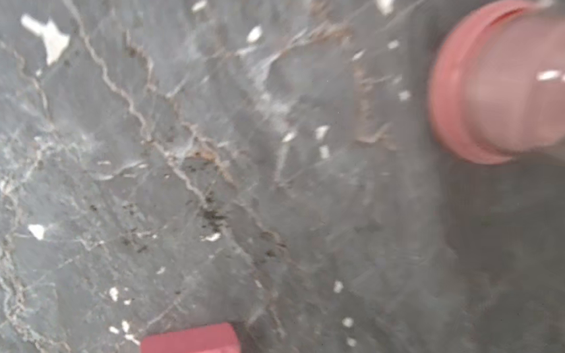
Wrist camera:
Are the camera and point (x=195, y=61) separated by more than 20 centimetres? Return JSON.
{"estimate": false}
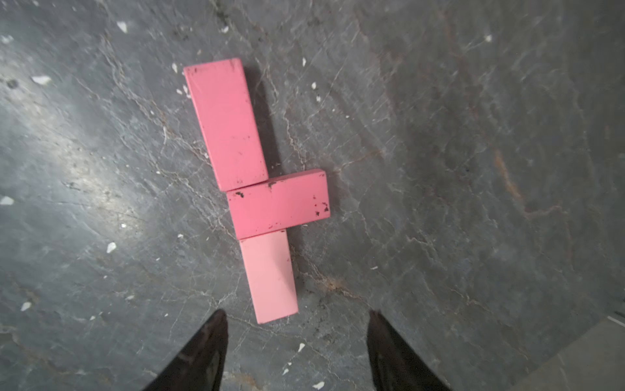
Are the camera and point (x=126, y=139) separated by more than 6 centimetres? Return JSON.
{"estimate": true}
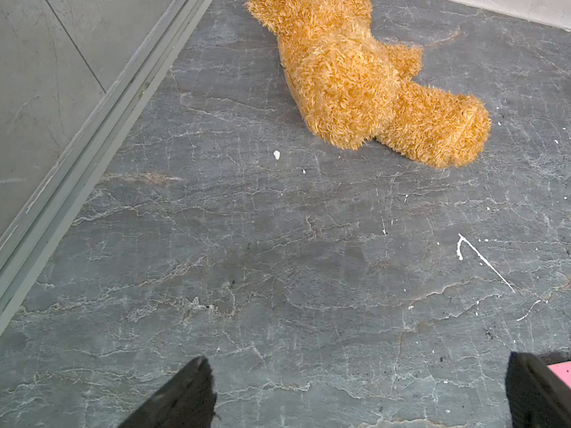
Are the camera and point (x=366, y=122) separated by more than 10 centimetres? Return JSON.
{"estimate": true}
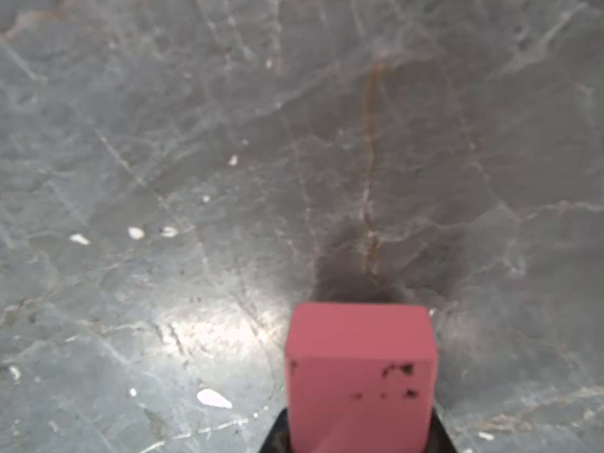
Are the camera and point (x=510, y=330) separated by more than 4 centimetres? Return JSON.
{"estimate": true}
